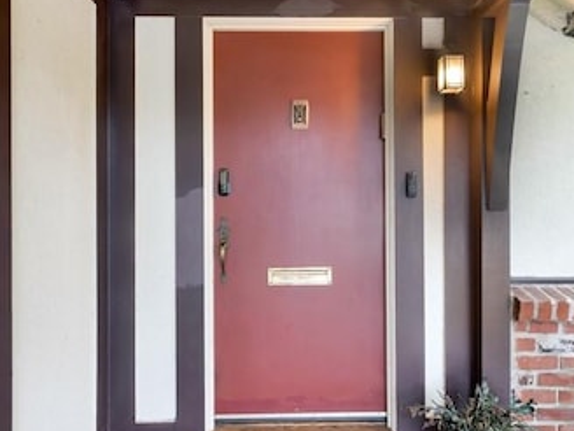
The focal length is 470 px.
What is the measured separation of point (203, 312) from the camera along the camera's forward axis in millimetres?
2216

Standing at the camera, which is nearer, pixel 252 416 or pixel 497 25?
pixel 497 25

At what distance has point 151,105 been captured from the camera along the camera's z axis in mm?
2160

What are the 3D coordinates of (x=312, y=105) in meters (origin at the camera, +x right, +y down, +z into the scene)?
(0.12, -0.54, 2.25)

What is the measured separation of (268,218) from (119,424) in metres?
1.15

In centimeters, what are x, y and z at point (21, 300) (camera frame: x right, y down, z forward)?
(-84, 26, 153)

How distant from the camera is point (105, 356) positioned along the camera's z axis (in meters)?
2.18

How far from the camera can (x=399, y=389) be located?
224 cm

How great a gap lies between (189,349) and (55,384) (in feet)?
1.97

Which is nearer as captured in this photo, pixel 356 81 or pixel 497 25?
pixel 497 25

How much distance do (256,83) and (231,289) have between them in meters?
1.00

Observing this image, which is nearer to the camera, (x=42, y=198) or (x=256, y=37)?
(x=42, y=198)

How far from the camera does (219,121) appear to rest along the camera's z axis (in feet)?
7.40

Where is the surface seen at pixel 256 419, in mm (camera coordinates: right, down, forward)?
(-148, 978, 2375)

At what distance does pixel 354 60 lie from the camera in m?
2.23

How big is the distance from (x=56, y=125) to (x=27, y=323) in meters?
0.69

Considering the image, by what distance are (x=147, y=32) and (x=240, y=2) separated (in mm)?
452

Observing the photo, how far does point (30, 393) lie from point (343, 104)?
5.58ft

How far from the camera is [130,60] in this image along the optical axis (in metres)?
2.14

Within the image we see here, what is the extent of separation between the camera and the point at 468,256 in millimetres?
2197

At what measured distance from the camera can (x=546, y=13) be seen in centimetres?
217
